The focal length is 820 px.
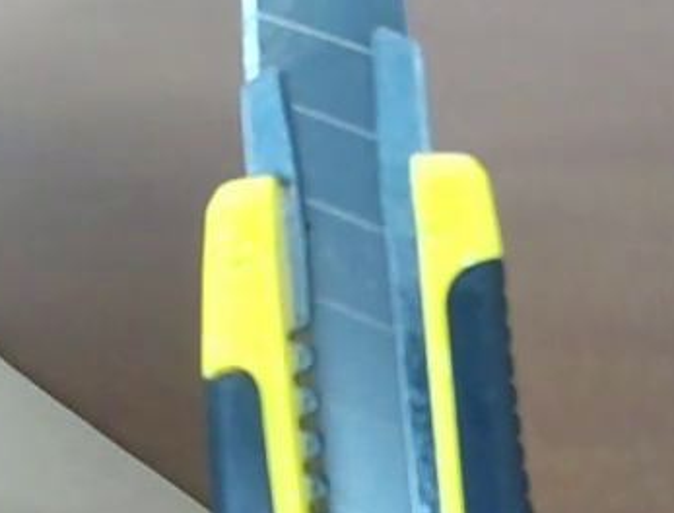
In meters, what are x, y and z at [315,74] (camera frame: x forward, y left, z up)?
(0.086, 0.003, 0.019)

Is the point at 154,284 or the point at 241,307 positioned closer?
the point at 241,307

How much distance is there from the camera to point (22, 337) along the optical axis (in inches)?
12.20

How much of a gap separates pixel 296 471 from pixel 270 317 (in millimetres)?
14

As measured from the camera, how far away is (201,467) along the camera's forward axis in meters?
0.273

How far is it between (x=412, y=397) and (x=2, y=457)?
11.9 centimetres

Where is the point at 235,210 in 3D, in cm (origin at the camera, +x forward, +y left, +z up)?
(7.9, 1.0, 0.5)

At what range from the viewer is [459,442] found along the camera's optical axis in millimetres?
71

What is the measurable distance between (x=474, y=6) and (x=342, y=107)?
0.271 m

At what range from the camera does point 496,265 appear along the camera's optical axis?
0.247 ft

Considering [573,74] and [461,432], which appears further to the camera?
[573,74]

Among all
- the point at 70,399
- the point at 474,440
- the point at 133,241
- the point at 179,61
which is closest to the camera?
the point at 474,440

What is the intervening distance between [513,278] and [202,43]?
17.6 centimetres

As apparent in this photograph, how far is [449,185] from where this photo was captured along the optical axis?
0.255 ft

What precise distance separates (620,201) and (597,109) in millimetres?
41

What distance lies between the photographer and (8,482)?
0.144 meters

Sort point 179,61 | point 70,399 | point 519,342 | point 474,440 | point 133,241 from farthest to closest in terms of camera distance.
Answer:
point 179,61
point 133,241
point 70,399
point 519,342
point 474,440

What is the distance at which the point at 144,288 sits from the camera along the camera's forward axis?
1.004 feet

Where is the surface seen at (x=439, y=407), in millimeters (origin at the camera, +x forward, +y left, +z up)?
(72, -9, -13)

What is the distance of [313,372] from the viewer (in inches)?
2.96

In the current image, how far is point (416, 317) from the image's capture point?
76 mm

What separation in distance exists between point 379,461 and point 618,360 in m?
0.208

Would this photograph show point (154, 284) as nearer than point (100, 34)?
Yes
